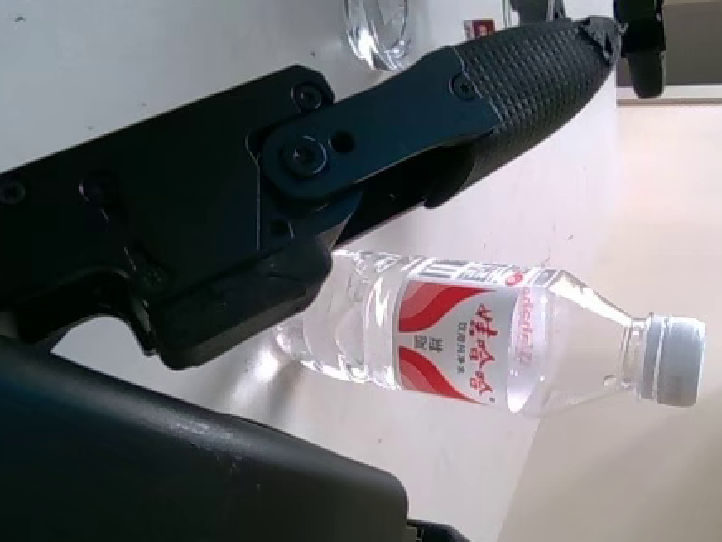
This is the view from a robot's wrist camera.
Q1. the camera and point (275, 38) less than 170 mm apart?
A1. No.

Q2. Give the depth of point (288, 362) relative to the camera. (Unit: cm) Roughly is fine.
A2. 32 cm.

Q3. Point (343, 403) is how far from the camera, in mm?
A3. 376 mm.

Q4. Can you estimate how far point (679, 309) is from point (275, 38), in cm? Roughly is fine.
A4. 80 cm.

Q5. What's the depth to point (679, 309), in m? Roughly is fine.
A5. 0.91 m.

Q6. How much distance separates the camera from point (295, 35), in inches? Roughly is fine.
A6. 12 in.

